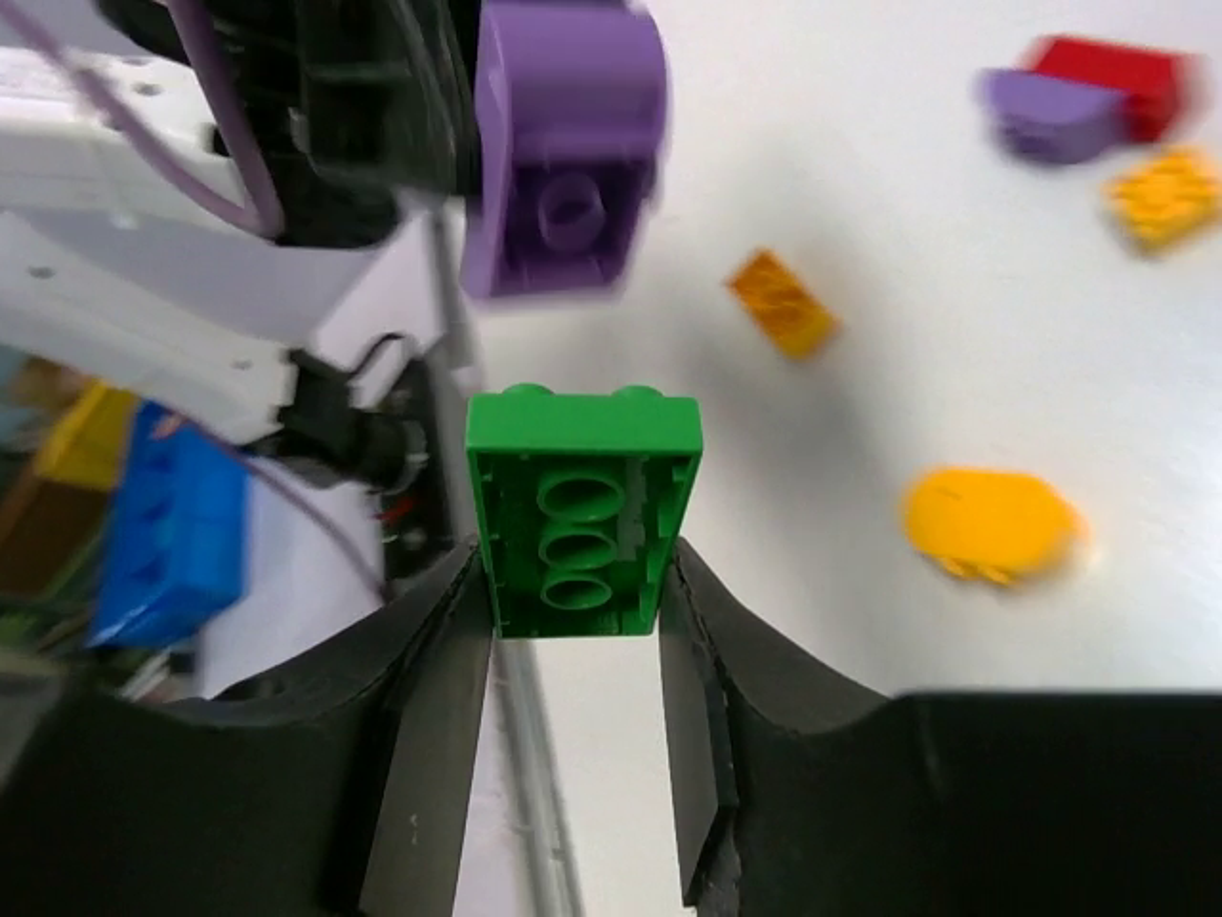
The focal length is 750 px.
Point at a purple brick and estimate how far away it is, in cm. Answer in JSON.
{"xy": [569, 77], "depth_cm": 12.5}
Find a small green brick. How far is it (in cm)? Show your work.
Pixel: (583, 478)
Endpoints: (478, 511), (682, 511)
Size in the image = 682 - 478 = 204 px
True size ~ 3.0 cm
Depth = focal length * true size / size in the image = 750 * 3.0 / 204 = 11.0 cm
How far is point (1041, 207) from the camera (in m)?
0.346
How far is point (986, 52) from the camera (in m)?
0.388
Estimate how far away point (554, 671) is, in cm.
47.8
